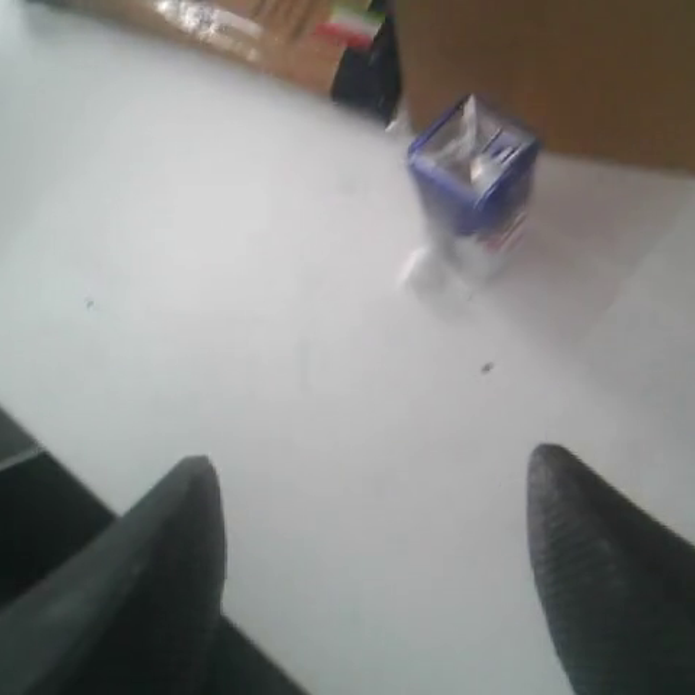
(1) How far away along the pointing direction is the carton at 474,165 from the gripper fingertips? In centimeters, please.
Solution: 21.2
(2) Say whether I should move up or down, in my camera's view, to point at the carton at 474,165.
Solution: up
(3) Could you work out how far sideways the hand must move to line up with the carton at 474,165? In centimeters, please. Positive means right.
Solution: 5.0
